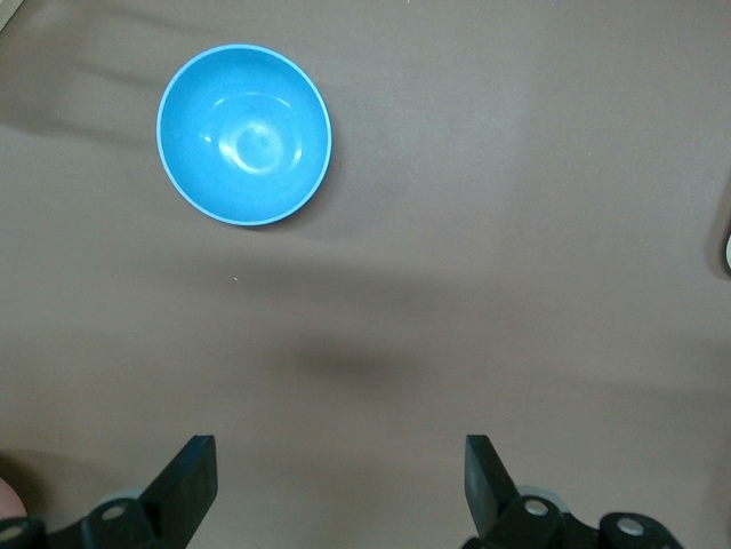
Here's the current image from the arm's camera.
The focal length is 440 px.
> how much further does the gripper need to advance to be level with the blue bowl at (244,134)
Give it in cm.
22.6 cm.
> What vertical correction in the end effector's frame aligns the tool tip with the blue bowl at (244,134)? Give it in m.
0.167 m up.
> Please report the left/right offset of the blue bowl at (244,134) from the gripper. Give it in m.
0.096 m left.
